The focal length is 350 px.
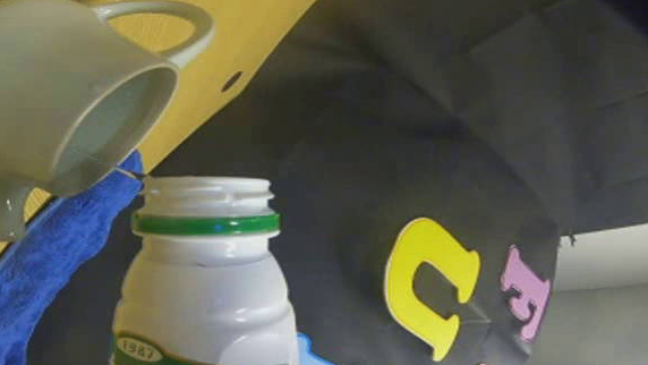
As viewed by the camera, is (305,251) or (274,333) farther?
(305,251)

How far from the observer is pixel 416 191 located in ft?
2.467

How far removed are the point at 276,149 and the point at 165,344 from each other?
608 mm

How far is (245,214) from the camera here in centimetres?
8.6

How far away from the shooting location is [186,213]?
79 mm

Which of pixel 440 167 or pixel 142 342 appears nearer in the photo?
pixel 142 342

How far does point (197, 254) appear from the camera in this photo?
0.078m

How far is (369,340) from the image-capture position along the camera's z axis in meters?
0.631

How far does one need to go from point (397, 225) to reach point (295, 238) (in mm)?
238

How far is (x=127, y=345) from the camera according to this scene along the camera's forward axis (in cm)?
6.9

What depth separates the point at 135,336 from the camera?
0.225 ft

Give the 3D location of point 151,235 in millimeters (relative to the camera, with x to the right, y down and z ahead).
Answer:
(-43, 14, 77)

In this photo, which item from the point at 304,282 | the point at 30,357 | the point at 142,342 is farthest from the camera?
the point at 304,282

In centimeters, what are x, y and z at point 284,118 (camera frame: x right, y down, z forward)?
(-6.8, -14.7, 68.3)

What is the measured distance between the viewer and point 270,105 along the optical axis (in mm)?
677

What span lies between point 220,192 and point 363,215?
620 millimetres

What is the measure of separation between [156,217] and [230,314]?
34 mm

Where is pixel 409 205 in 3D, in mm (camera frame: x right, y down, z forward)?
(195, 44, 740)

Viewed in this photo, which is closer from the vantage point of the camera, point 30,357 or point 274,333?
point 274,333

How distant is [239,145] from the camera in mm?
631

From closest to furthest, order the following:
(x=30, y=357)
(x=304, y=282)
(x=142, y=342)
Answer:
(x=142, y=342), (x=30, y=357), (x=304, y=282)

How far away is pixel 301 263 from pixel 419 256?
262 millimetres

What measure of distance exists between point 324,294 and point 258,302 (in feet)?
1.857
